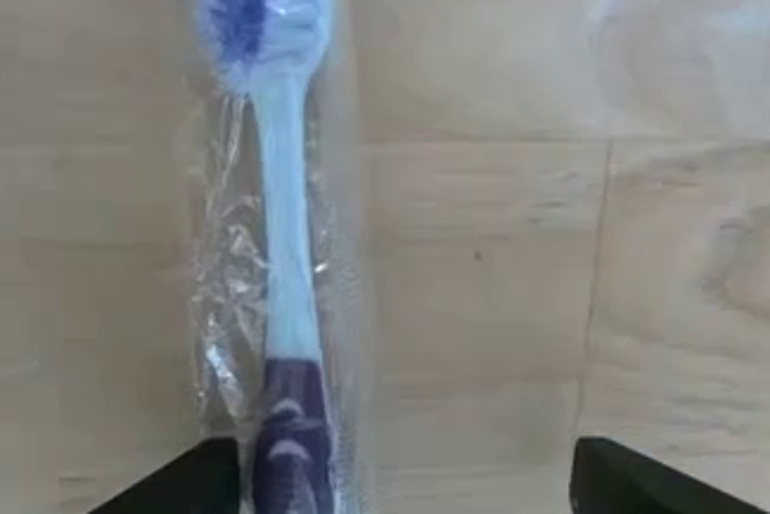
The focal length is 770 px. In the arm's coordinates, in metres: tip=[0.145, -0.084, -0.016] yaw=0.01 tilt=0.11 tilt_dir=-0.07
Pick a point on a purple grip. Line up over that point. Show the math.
Purple grip: pixel (292, 451)
Where the gripper would land: (399, 463)
Gap right in the image ≈ -0.016 m
Gap up in the image ≈ 0.008 m
Image right, in the arm's axes = (cos(yaw), sin(yaw)) = (cos(0.01), sin(0.01)) = (1.000, 0.010)
Image up, in the arm's axes = (-sin(yaw), cos(yaw)) = (-0.010, 1.000)
Move = gap right × image right + gap up × image up = -0.016 × (1.000, 0.010) + 0.008 × (-0.010, 1.000) = (-0.016, 0.008) m
Target = tip + move = (0.145, -0.084) + (-0.016, 0.008) = (0.129, -0.076) m
Distance to move = √((-0.016)² + 0.008²) = 0.018 m
Lined up to begin with (within 0.02 m)? 0.018 < 0.02, so yes
